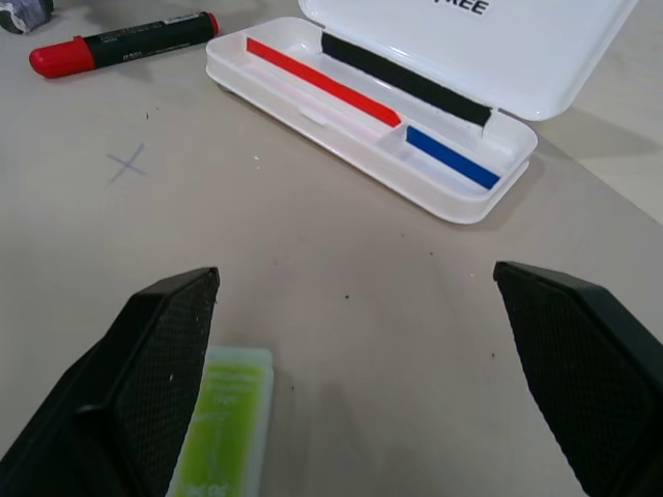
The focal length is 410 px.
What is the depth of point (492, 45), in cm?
23.7
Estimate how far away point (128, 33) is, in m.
0.273
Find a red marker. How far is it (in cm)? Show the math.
Pixel: (81, 54)
Endpoints: (31, 65), (217, 23)
Size in pixels = sqrt((217 - 31)**2 + (65 - 23)**2) = 191 px
True size ~ 12.8 cm
Distance = focal length * true size / size in pixels = 410 * 12.8 / 191 = 27.5 cm
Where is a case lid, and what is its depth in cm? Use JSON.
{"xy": [474, 41], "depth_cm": 24.3}
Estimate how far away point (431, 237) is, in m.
0.198
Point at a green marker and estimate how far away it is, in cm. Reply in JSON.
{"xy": [220, 465], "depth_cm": 11.7}
